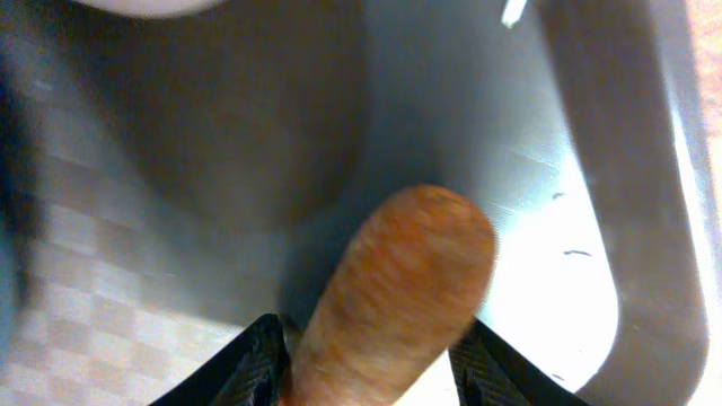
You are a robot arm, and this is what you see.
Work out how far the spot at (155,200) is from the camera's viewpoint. About 9 cm
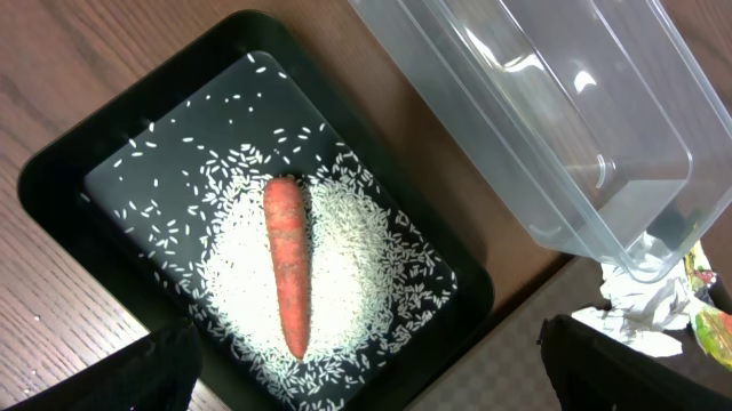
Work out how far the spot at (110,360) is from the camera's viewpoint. About 7 cm
